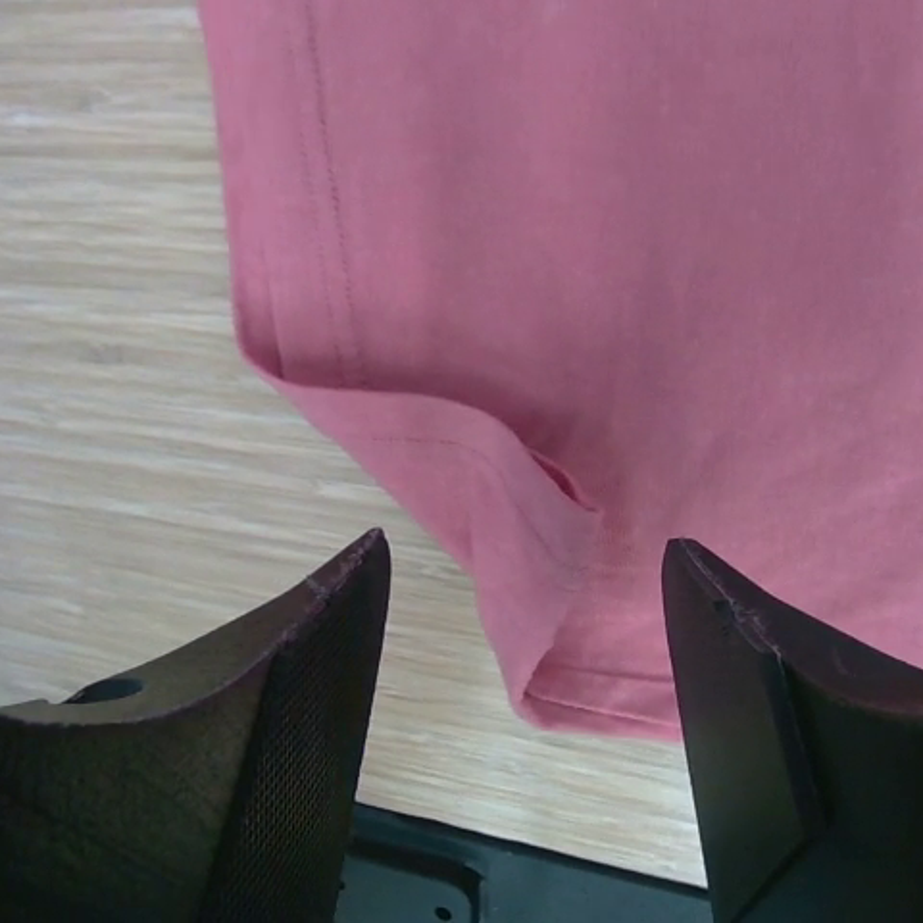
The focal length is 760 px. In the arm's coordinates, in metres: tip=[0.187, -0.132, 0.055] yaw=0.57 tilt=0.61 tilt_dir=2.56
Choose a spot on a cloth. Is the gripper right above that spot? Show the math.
Cloth: at (779, 283)
Where the gripper would land: (581, 482)
Offset right in the image ~ 0.043 m
Offset up in the image ~ 0.051 m
Image right, in the arm's axes = (cos(yaw), sin(yaw)) = (cos(0.57), sin(0.57)) = (0.842, 0.540)
Image up, in the arm's axes = (-sin(yaw), cos(yaw)) = (-0.540, 0.842)
Move = offset right * image right + offset up * image up = 0.043 * (0.842, 0.540) + 0.051 * (-0.540, 0.842) = (0.009, 0.066) m
Goal = tip + move = (0.187, -0.132) + (0.009, 0.066) = (0.196, -0.066) m
Length of the move = sqrt(0.009**2 + 0.066**2) = 0.067 m
Lined up (within 0.02 m)? 0.067 >= 0.02, so no
